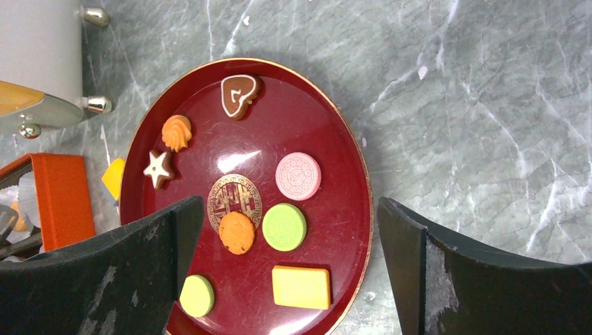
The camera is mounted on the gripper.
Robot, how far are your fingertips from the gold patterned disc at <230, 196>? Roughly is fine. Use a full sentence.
The Euclidean distance from the gripper fingertips to the gold patterned disc at <230, 196> is 187 millimeters.
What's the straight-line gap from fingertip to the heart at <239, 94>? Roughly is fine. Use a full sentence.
The gap from the gripper tips to the heart at <239, 94> is around 195 millimeters.
